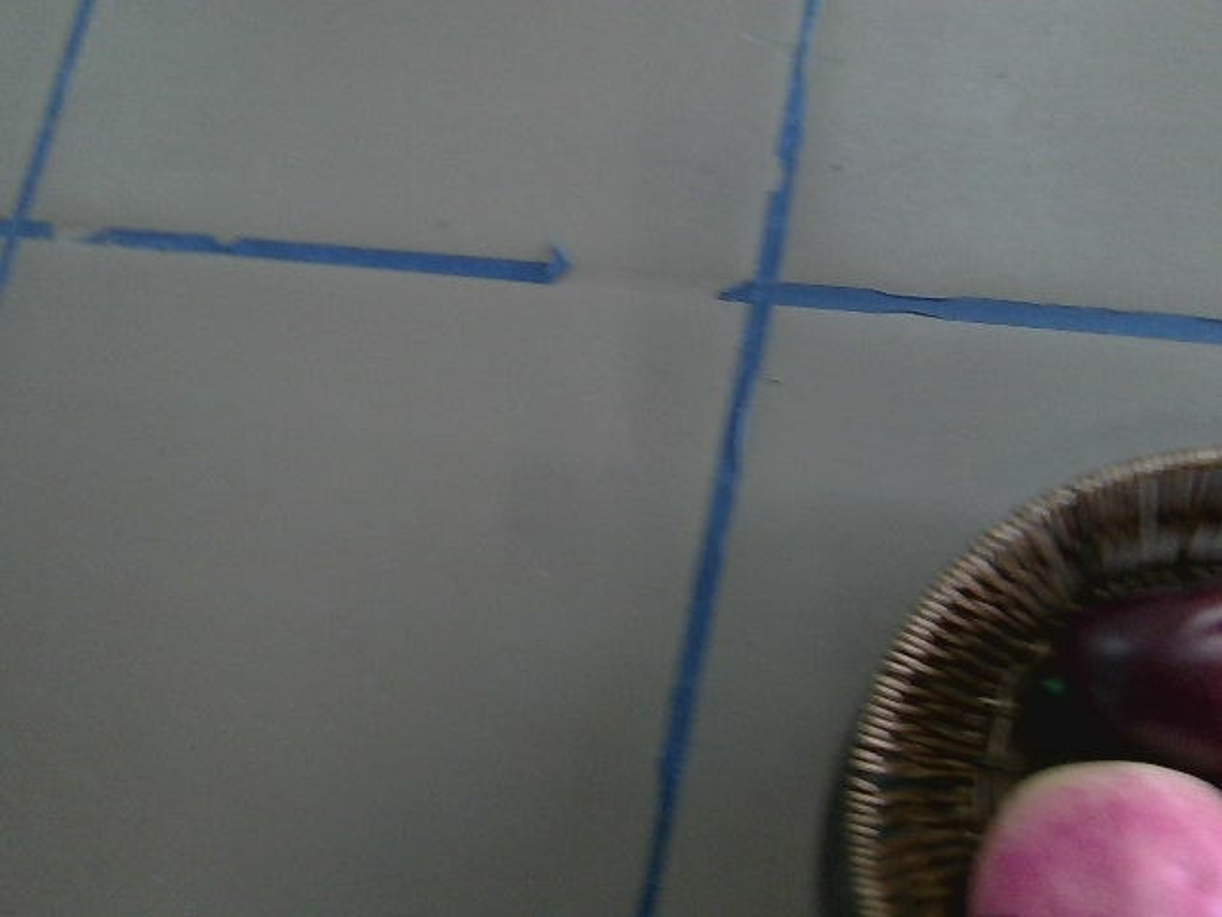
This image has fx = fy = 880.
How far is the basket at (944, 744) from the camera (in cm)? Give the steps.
Actual span ≈ 16.7 cm
Edges: (850, 877), (1170, 453)
Apparent span = √((1170 - 850)² + (877 - 453)²) = 531 px
Distance from the camera = focal length × actual span / apparent span = 880 × 16.7 / 531 = 27.7 cm
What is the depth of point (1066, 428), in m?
0.33
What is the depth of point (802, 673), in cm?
33.3
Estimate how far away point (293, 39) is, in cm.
43.2
